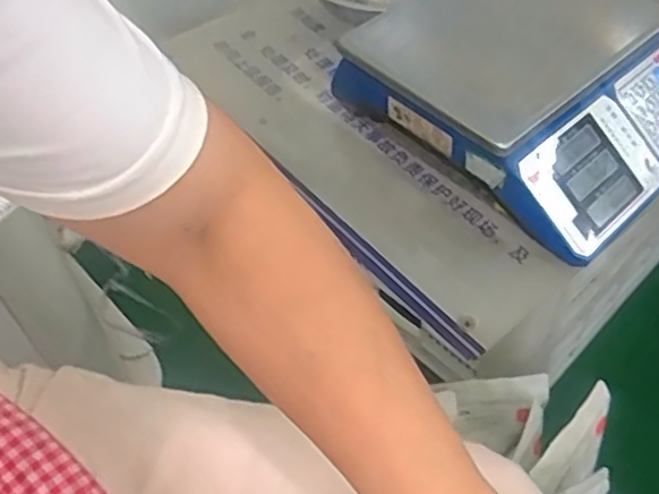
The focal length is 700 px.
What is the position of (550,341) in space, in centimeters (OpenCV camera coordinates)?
(27.9, 11.9, 85.4)

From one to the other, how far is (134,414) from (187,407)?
1.25 inches

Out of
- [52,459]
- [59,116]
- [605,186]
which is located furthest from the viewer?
[605,186]

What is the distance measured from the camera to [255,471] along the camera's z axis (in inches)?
17.48

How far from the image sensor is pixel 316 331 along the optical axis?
0.327 m

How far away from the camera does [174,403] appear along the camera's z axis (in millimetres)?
481

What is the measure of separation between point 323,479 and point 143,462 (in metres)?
0.108

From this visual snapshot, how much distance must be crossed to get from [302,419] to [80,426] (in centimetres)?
18.4

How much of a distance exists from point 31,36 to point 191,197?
9.6 cm

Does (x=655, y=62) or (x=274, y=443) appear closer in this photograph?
(x=274, y=443)

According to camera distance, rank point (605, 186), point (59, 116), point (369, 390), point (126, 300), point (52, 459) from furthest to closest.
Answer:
point (126, 300) → point (605, 186) → point (52, 459) → point (369, 390) → point (59, 116)

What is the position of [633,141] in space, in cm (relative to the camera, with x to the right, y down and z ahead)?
(30.0, -10.5, 65.5)

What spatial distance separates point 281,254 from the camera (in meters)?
0.331

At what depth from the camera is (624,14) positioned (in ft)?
2.414

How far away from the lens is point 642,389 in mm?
1087

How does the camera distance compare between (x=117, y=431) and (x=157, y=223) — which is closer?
(x=157, y=223)

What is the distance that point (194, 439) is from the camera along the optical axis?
1.503 feet

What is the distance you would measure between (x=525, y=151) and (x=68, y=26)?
426mm

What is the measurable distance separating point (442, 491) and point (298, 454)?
15.7 centimetres

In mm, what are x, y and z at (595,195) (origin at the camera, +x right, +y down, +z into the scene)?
(249, -48, 627)

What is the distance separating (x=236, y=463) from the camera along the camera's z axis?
1.465ft

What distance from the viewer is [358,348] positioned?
32.3 cm

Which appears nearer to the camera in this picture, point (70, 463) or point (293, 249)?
point (293, 249)
